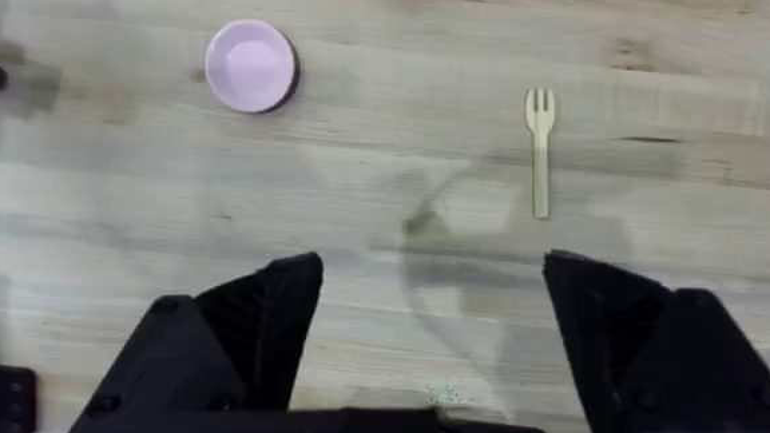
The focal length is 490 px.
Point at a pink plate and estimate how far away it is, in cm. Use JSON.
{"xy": [250, 64], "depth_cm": 43.2}
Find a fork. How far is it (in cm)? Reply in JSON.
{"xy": [540, 96], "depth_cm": 42.9}
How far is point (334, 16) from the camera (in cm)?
43.0
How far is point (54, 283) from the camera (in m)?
0.464
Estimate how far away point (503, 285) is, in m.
0.448
